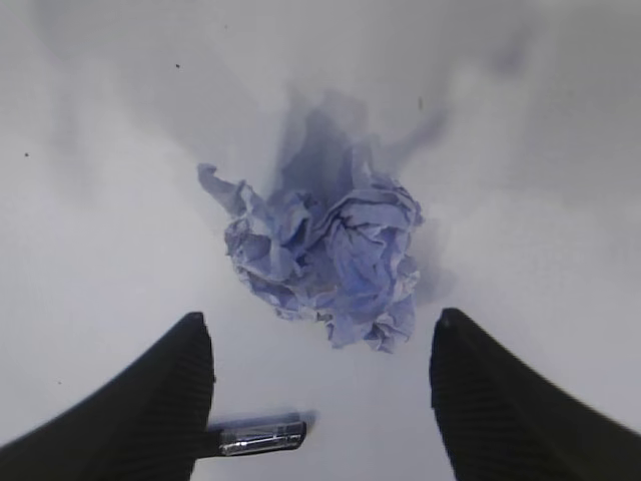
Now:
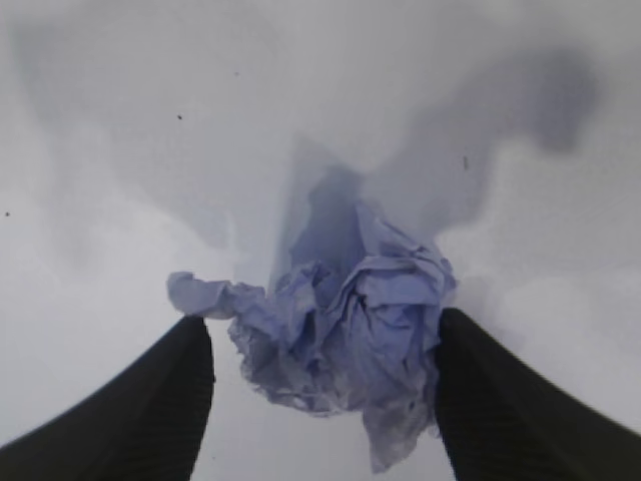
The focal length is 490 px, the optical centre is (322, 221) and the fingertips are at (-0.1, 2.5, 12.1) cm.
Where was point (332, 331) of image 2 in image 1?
[315, 243]
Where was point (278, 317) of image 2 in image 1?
[277, 219]
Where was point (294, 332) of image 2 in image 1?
[291, 231]
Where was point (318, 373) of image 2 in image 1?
[304, 266]
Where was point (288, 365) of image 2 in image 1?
[280, 256]
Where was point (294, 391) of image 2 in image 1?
[279, 279]
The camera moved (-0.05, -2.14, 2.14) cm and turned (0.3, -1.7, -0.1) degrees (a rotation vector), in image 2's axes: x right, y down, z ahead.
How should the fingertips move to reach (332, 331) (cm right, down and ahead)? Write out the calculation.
Match in image 1: (315, 243)
Lens distortion: small
Corrected for the turn = (315, 243) rotated by (-0.3, 1.7, 0.1) degrees = (329, 246)
Parallax in y = 246 - 331 = -85 px
Pixels from centre = 246 - 221 = 25 px
Depth = (focal length * move down - pixels from centre * move ahead) / parallax = (490 * (-2.14) - 25 * 2.14) / (-85) = (-1048.6 - 53.5) / (-85) = -1102.1 / (-85) = 13.0 cm
Right of the camera = (x - centre x) * depth / focal length = (332 - 322) * 13.0 / 490 = 0.3 cm
Down from the camera = (y - centre y) * depth / focal length = (331 - 221) * 13.0 / 490 = 2.9 cm
Offset = (right, down, depth) - fingertips = (0.3, 2.9, 13.0) - (-0.1, 2.5, 12.1) = (0.4, 0.4, 0.9) cm
Is that point where the fingertips would close? maybe
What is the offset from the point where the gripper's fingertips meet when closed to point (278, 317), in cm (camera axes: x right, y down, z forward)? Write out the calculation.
Match in image 1: (277, 219)
Lens distortion: small
Corrected for the turn = (277, 219) rotated by (-0.3, 1.7, 0.1) degrees = (292, 222)
Parallax in y = 222 - 317 = -95 px
Pixels from centre = 222 - 221 = 1 px
Depth = (focal length * move down - pixels from centre * move ahead) / parallax = (490 * (-2.14) - 1 * 2.14) / (-95) = (-1048.6 - 2.14) / (-95) = -1050.74 / (-95) = 11.1 cm
Right of the camera = (x - centre x) * depth / focal length = (278 - 322) * 11.1 / 490 = -1.0 cm
Down from the camera = (y - centre y) * depth / focal length = (317 - 221) * 11.1 / 490 = 2.2 cm
Offset = (right, down, depth) - fingertips = (-1.0, 2.2, 11.1) - (-0.1, 2.5, 12.1) = (-0.9, -0.3, -1.0) cm
Is that point where the fingertips would close? yes
